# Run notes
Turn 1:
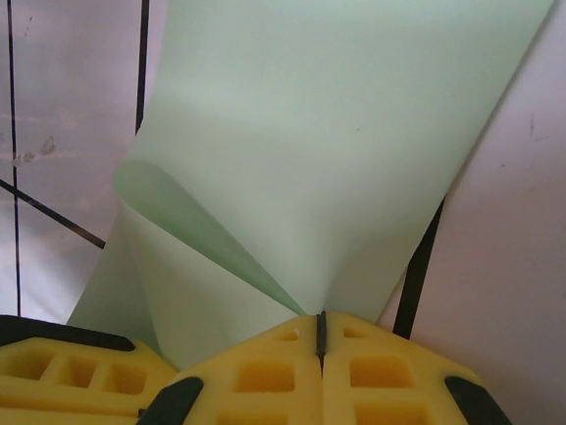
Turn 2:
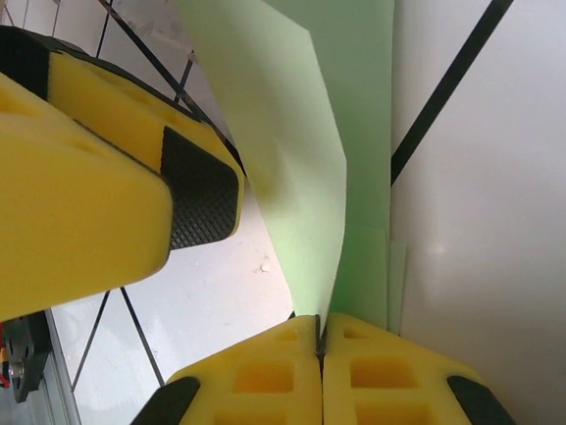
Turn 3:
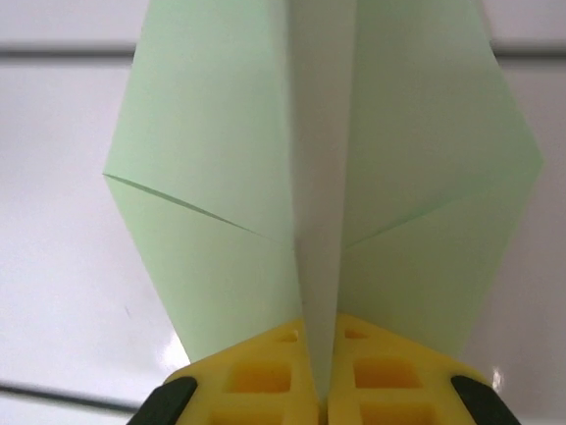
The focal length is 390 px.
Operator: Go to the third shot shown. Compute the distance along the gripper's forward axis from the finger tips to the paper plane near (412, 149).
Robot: 19 mm.
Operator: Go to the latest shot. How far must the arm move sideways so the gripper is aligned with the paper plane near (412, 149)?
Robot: 21 mm right.
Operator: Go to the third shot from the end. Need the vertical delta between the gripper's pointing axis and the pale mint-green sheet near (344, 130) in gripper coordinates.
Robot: 46 mm up.
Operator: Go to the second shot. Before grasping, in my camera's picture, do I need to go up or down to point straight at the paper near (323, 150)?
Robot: Up.
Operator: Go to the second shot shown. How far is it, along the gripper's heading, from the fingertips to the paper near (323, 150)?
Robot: 25 mm.
